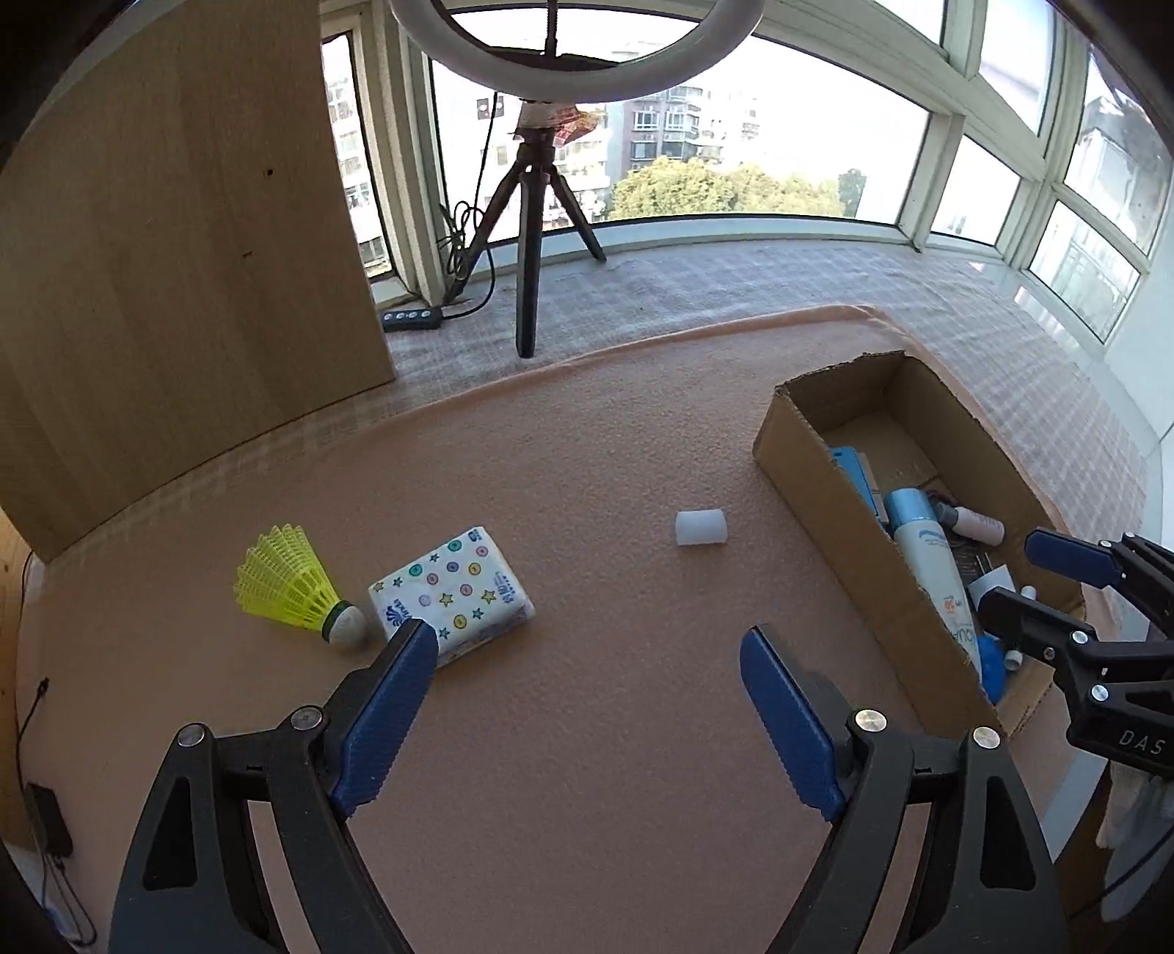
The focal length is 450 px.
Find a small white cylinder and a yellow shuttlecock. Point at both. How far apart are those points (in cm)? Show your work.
Small white cylinder: pixel (701, 527), depth ≈ 26.0 cm
Yellow shuttlecock: pixel (294, 588), depth ≈ 20.6 cm
Gap in the image plane ≈ 22.9 cm
Depth gap = 26.0 - 20.6 = 5.4 cm
Distance = √(gap in the image plane² + depth gap²) = √(22.9² + 5.4²) = 23.5 cm
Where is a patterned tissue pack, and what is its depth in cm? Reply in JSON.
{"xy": [452, 591], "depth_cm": 21.7}
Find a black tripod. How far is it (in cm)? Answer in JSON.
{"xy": [525, 243], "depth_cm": 32.1}
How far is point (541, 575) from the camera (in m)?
0.25
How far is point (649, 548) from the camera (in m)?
0.27
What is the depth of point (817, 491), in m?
0.24
